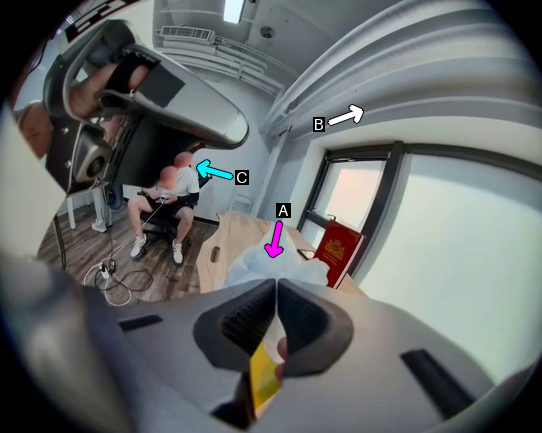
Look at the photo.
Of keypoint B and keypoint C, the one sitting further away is keypoint C.
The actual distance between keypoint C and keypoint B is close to 2.49 m.
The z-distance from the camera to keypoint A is 0.13 m.
